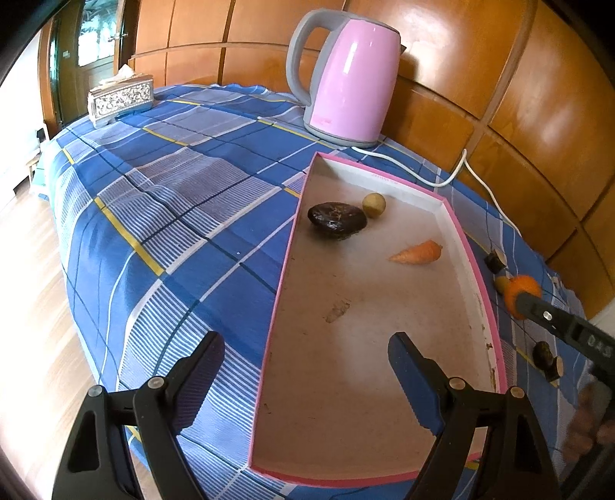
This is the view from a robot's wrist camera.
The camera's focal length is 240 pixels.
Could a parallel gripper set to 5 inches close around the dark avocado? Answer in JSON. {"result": true}
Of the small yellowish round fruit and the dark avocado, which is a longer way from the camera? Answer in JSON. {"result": "small yellowish round fruit"}
